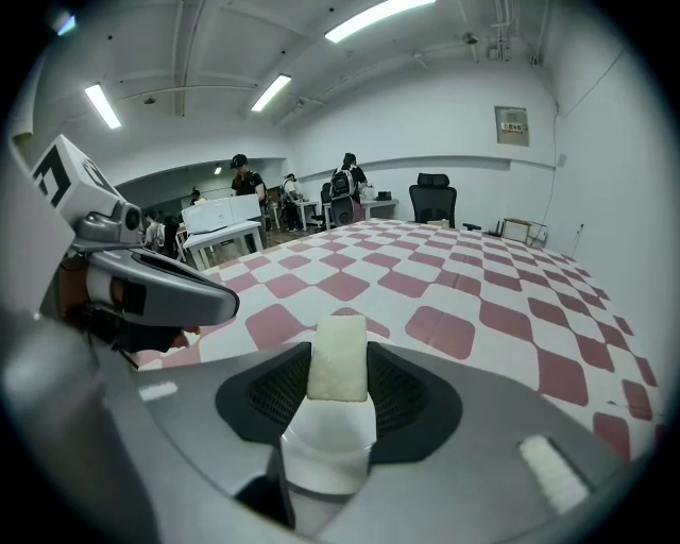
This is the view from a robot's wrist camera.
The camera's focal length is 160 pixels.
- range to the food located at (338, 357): 0.3 feet
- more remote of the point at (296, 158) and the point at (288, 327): The point at (296, 158)
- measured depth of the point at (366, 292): 0.9 feet
